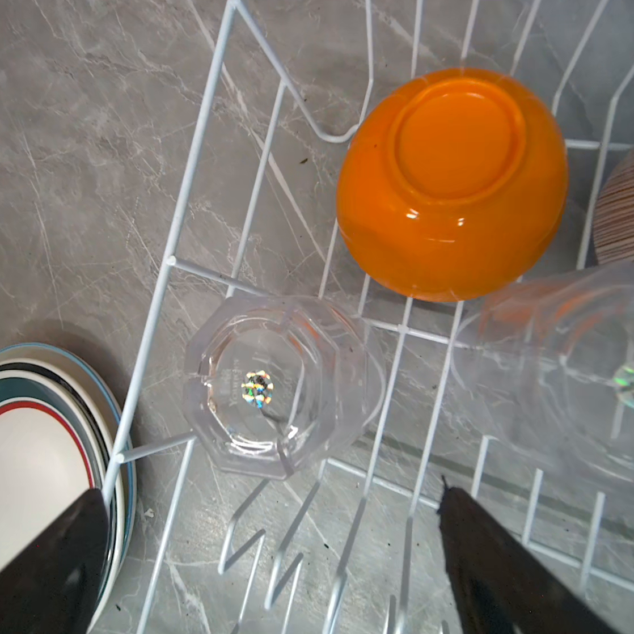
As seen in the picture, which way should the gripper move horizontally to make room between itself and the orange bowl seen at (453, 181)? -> Left
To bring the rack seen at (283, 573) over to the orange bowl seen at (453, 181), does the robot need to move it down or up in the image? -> Up
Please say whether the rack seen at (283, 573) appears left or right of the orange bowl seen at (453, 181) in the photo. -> Left
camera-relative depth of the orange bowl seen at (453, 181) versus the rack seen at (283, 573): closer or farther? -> Closer
